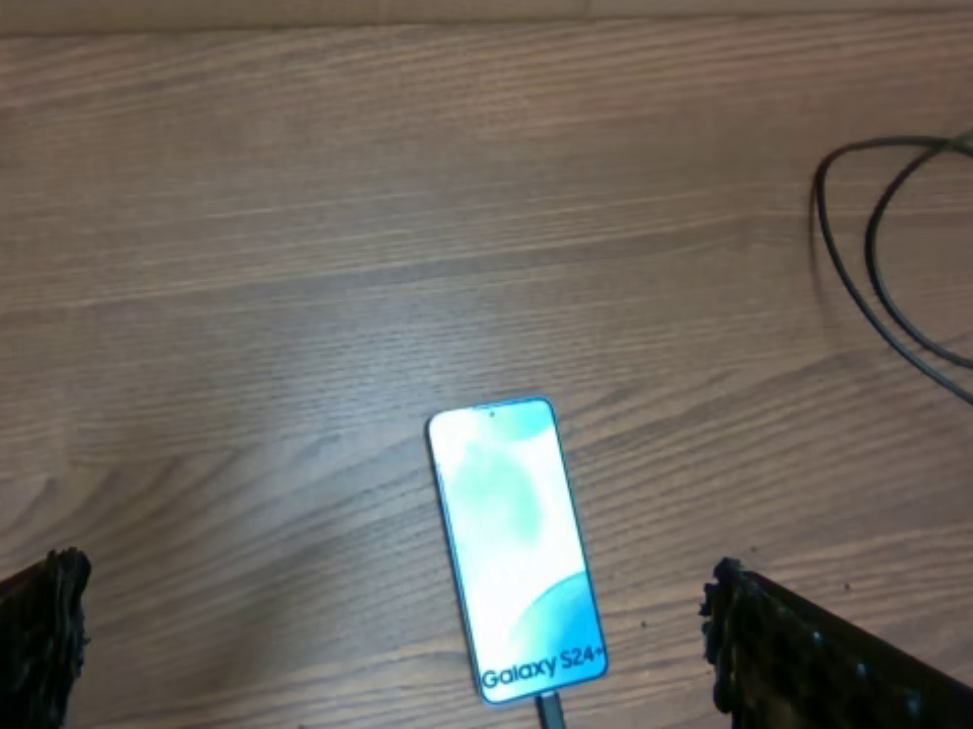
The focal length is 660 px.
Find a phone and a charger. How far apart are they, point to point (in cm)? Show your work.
Phone: at (517, 547), depth ≈ 36.3 cm
Charger: at (896, 314), depth ≈ 44.8 cm
Difference in the image plane ≈ 30.8 cm
Depth difference = 44.8 - 36.3 = 8.5 cm
Distance = √(difference in the image plane² + depth difference²) = √(30.8² + 8.5²) = 32.0 cm
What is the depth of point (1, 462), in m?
0.332
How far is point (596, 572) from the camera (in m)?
0.377
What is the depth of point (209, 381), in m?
0.359
